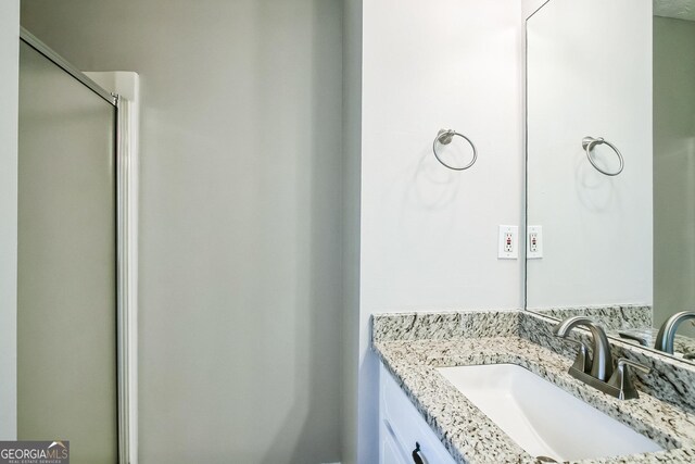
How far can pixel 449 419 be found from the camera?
2.10ft

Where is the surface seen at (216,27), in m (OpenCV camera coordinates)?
(-0.63, -0.98, 1.50)

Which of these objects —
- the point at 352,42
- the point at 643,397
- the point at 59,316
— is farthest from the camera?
the point at 352,42

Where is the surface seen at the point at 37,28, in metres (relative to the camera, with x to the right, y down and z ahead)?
(-1.42, -0.93, 1.44)

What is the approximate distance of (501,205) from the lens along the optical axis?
121cm

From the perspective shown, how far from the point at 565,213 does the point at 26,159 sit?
1.76m

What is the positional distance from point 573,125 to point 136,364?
2046mm

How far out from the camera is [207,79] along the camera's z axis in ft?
4.91

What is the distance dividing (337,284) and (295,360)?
0.42 meters

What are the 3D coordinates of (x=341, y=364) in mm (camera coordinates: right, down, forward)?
(-29, 652, 1545)

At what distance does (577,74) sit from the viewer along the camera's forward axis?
1.07 metres

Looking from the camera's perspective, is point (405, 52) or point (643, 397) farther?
point (405, 52)

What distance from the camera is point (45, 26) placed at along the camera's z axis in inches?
56.9

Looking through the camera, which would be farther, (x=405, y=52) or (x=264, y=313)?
(x=264, y=313)

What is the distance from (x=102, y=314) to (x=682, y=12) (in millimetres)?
2098

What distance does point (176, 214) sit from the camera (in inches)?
58.5

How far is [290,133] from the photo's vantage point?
154 centimetres

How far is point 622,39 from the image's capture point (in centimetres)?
91

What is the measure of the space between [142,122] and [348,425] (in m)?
1.66

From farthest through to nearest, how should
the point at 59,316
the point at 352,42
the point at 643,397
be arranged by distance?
the point at 352,42 > the point at 59,316 > the point at 643,397

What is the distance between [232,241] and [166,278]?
1.14 feet

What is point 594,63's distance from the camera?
1.02 meters
